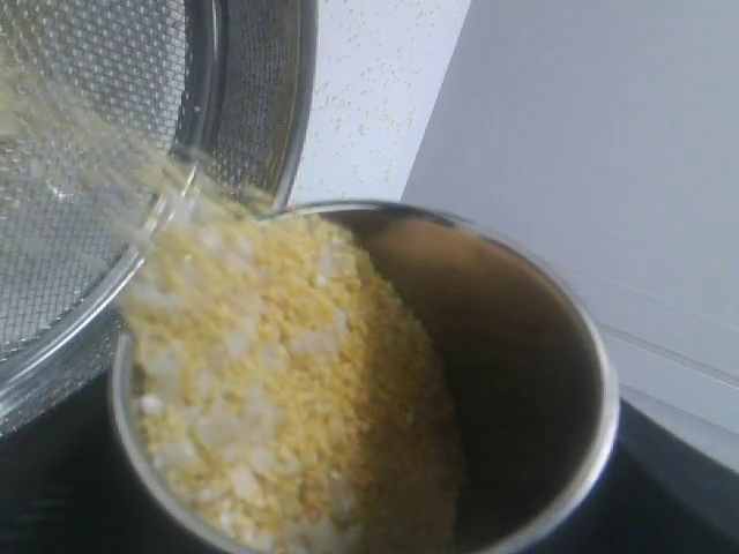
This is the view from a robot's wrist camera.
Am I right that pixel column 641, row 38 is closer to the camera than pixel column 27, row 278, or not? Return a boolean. False
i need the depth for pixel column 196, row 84 20.9 centimetres
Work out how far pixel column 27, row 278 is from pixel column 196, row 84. 8.8 centimetres
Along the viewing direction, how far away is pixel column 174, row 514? 6.2 centimetres
